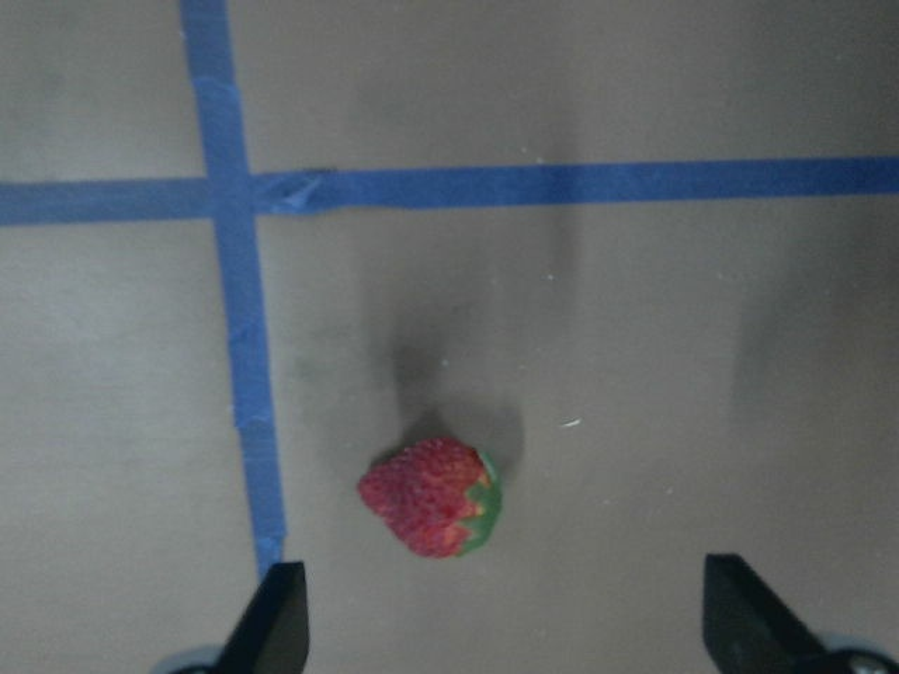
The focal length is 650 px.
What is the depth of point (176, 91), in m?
0.147
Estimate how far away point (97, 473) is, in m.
0.180
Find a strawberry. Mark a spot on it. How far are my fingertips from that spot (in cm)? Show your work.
Where the fingertips would meet: at (501, 574), depth ≈ 16.0 cm
Strawberry: at (431, 492), depth ≈ 16.6 cm
Forward = object depth − fingertip depth = 16.6 − 16.0 = 0.6 cm
Right of the fingertips ≈ -1.7 cm
Down from the fingertips ≈ -1.9 cm
Straight-line distance = √(forward² + right² + down²) = √(0.6² + (-1.7)² + (-1.9)²) = 2.6 cm
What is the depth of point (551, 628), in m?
0.220
